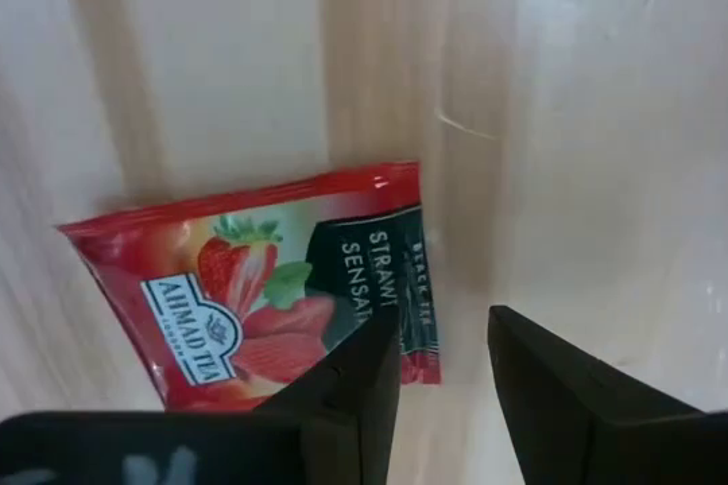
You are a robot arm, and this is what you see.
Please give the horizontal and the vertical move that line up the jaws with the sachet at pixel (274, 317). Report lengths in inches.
Left 1.7 inches, then up 0.1 inches.

